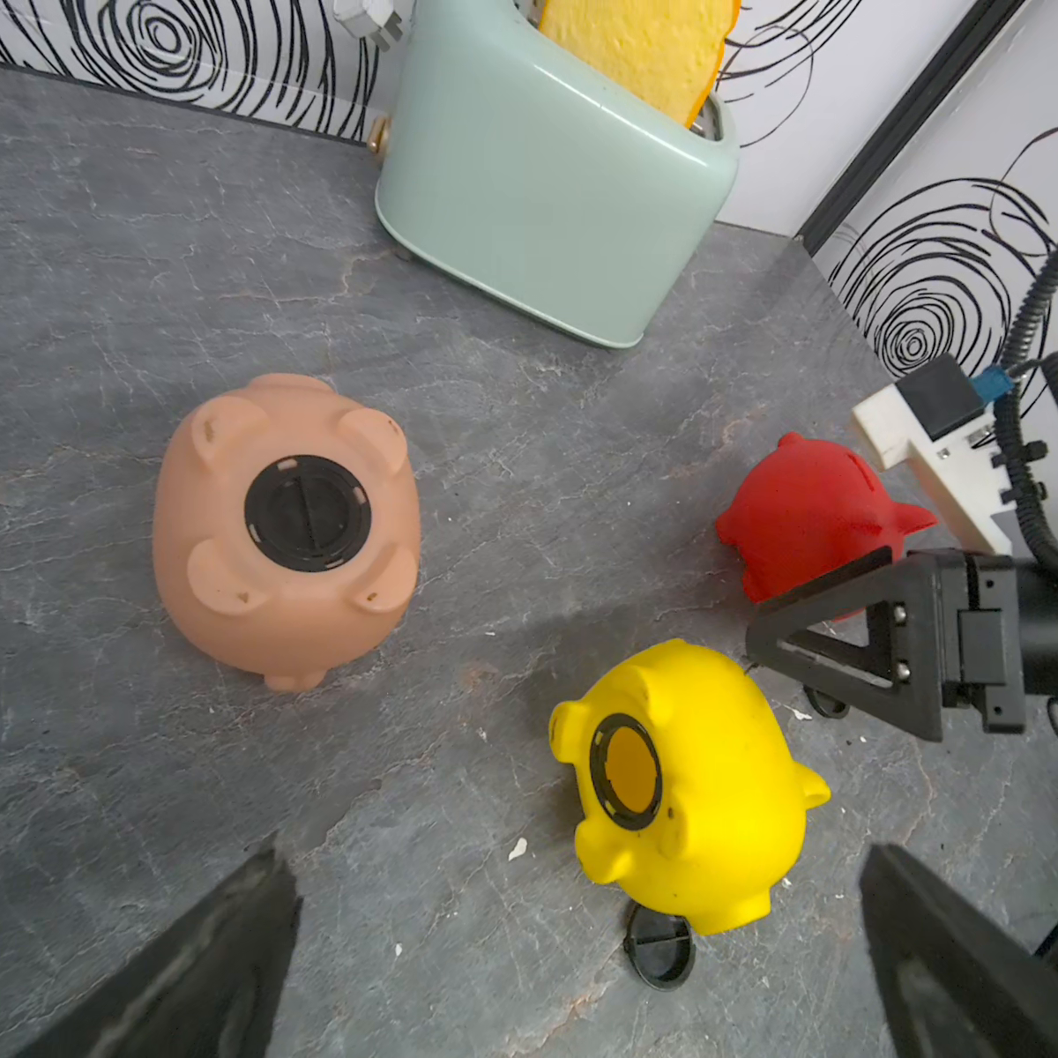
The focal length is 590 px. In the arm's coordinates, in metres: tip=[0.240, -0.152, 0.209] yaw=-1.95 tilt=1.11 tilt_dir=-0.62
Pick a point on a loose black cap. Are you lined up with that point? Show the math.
Loose black cap: pixel (659, 949)
Going straight down, the gripper lands at: (365, 925)
Error right in the image ≈ 0.143 m
Error up in the image ≈ -0.009 m
Image right, in the arm's axes = (cos(yaw), sin(yaw)) = (cos(-1.95), sin(-1.95)) = (-0.370, -0.929)
Image up, in the arm's axes = (-sin(yaw), cos(yaw)) = (0.929, -0.370)
Move = error right × image right + error up × image up = 0.143 × (-0.370, -0.929) + (-0.009) × (0.929, -0.370) = (-0.061, -0.130) m
Goal = tip + move = (0.240, -0.152) + (-0.061, -0.130) = (0.179, -0.282) m
Distance to move = √((-0.061)² + (-0.130)²) = 0.144 m
Lined up (within 0.02 m)? 0.144 ≥ 0.02, so no
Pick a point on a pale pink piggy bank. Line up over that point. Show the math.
Pale pink piggy bank: pixel (284, 526)
Going straight down, the gripper lands at: (365, 925)
Error right in the image ≈ -0.065 m
Error up in the image ≈ 0.113 m
Image right, in the arm's axes = (cos(yaw), sin(yaw)) = (cos(-1.95), sin(-1.95)) = (-0.370, -0.929)
Image up, in the arm's axes = (-sin(yaw), cos(yaw)) = (0.929, -0.370)
Move = error right × image right + error up × image up = -0.065 × (-0.370, -0.929) + 0.113 × (0.929, -0.370) = (0.129, 0.019) m
Goal = tip + move = (0.240, -0.152) + (0.129, 0.019) = (0.369, -0.133) m
Distance to move = √(0.129² + 0.019²) = 0.130 m
Lined up before the move (within 0.02 m)? 0.130 ≥ 0.02, so no
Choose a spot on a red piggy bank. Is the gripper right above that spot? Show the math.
Red piggy bank: pixel (806, 513)
Going straight down, the gripper lands at: (365, 925)
Error right in the image ≈ 0.223 m
Error up in the image ≈ 0.212 m
Image right, in the arm's axes = (cos(yaw), sin(yaw)) = (cos(-1.95), sin(-1.95)) = (-0.370, -0.929)
Image up, in the arm's axes = (-sin(yaw), cos(yaw)) = (0.929, -0.370)
Move = error right × image right + error up × image up = 0.223 × (-0.370, -0.929) + 0.212 × (0.929, -0.370) = (0.114, -0.286) m
Goal = tip + move = (0.240, -0.152) + (0.114, -0.286) = (0.354, -0.438) m
Distance to move = √(0.114² + (-0.286)²) = 0.308 m
Lined up (within 0.02 m)? 0.308 ≥ 0.02, so no
